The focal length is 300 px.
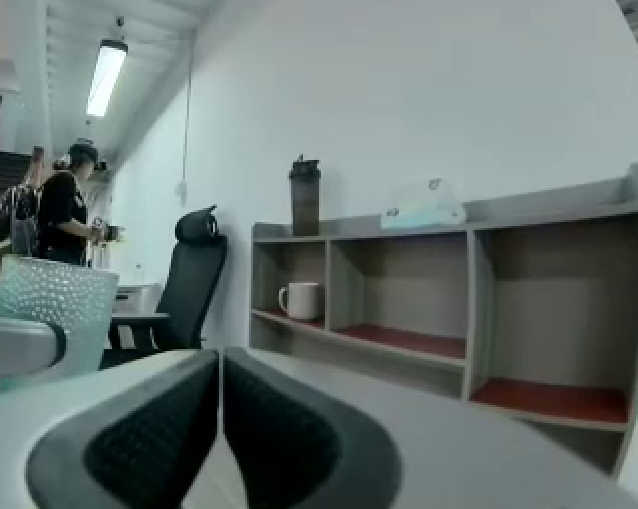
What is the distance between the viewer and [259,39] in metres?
1.110

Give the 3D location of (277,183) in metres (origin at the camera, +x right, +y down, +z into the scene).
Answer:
(-0.135, -0.244, 1.028)

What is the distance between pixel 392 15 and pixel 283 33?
507 millimetres

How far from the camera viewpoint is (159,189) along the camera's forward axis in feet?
6.438

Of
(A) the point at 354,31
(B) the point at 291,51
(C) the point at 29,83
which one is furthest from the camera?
(C) the point at 29,83

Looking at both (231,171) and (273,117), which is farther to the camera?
(231,171)

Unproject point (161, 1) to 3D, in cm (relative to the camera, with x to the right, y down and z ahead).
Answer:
(-90.8, -164.2, 134.6)

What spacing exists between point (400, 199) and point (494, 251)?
0.202 metres

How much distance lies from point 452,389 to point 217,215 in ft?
3.613

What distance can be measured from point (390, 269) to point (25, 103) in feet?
11.072

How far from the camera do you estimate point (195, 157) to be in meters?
1.520

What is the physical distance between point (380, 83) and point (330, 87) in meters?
0.184

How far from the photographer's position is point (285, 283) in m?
0.972

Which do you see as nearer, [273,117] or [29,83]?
[273,117]

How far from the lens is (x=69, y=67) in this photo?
1682 mm

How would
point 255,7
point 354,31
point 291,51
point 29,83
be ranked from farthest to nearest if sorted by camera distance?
point 29,83
point 255,7
point 291,51
point 354,31

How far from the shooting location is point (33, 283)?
0.112 metres

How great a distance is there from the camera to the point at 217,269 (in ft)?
3.618

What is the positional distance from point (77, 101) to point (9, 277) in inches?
136.07

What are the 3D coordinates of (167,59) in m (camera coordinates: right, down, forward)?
(-1.153, -1.600, 1.923)

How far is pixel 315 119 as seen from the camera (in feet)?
2.948

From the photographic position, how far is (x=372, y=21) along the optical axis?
73.3cm

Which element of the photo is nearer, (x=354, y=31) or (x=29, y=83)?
(x=354, y=31)
